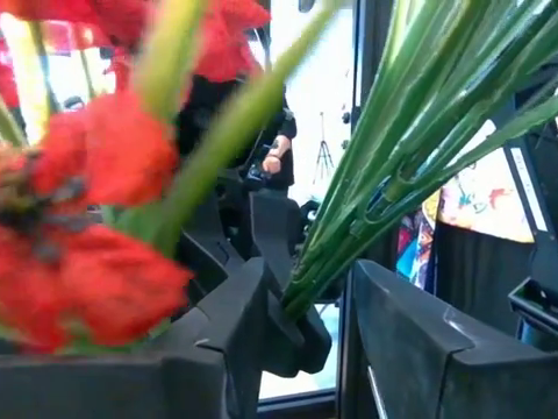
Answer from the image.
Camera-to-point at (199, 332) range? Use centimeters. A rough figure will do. 6 centimetres
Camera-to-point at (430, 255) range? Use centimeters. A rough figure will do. 242 centimetres
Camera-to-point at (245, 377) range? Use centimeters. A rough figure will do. 7 centimetres
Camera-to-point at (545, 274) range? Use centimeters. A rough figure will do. 40 centimetres
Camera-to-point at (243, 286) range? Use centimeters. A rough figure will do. 8 centimetres
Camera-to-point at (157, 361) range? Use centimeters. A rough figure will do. 3 centimetres
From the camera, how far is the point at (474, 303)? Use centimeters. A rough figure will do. 218 centimetres
